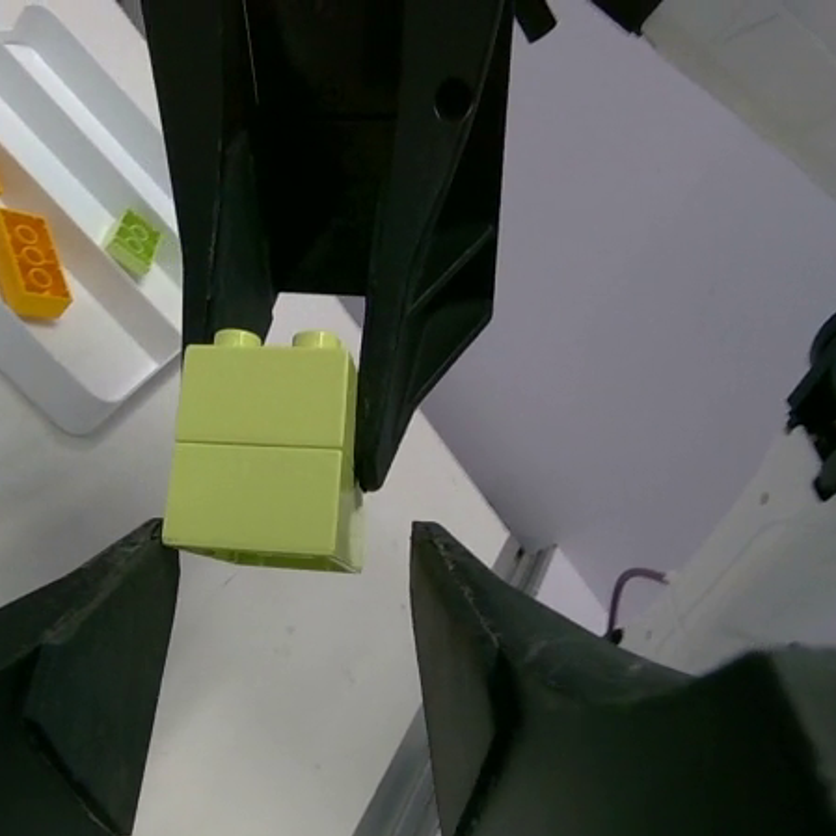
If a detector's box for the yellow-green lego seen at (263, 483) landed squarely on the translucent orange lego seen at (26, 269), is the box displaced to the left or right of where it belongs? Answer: left
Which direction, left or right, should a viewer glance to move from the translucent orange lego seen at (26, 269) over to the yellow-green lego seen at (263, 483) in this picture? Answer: right
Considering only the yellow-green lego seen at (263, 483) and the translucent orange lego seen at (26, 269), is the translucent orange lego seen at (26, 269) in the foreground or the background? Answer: the background
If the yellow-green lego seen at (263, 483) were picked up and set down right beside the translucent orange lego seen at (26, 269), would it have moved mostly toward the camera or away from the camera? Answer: away from the camera
